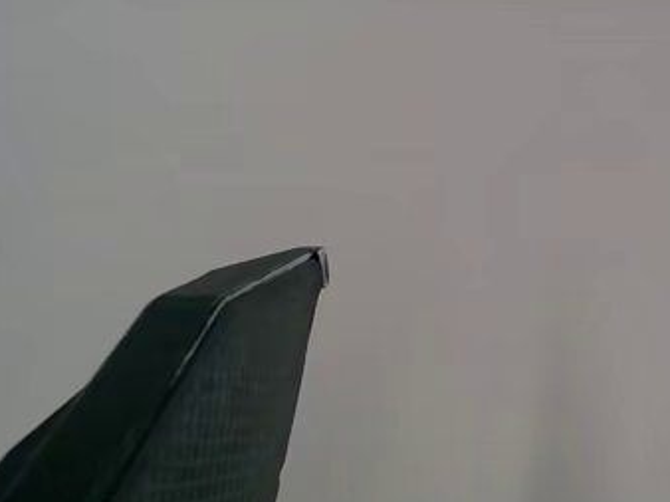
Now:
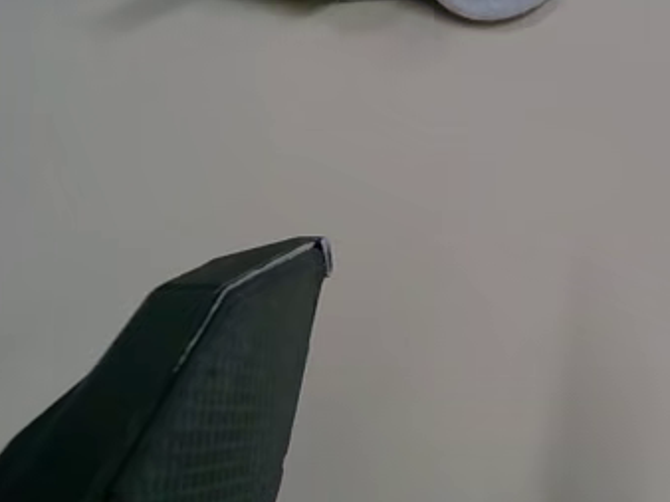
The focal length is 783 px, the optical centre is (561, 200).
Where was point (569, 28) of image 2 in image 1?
[497, 98]
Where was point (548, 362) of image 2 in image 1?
out of view
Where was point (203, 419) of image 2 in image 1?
on the gripper
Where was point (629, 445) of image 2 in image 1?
out of view
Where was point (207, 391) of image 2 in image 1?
on the gripper
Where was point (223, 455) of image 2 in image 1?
on the gripper
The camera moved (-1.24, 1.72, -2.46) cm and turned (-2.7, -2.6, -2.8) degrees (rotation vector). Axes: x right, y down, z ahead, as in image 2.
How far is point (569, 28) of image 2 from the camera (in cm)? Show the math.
In image 1: (497, 98)
Lens distortion: small
With the camera's turn undone = (497, 98) rotated by (2.7, 2.6, 2.8) degrees = (538, 58)
Shift in x = 538 - 569 = -31 px
Pixels from centre = 538 - 561 = -23 px
Depth = (focal length * move right - pixels from centre * move ahead) / shift = (783 * (-1.24) - (-23) * (-2.46)) / (-31) = (-970.92 - 56.58) / (-31) = -1027.5 / (-31) = 33.1 cm
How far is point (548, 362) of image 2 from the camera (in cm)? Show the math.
In image 1: out of view, so can't triangulate
Estimated depth ≈ 18.7 cm
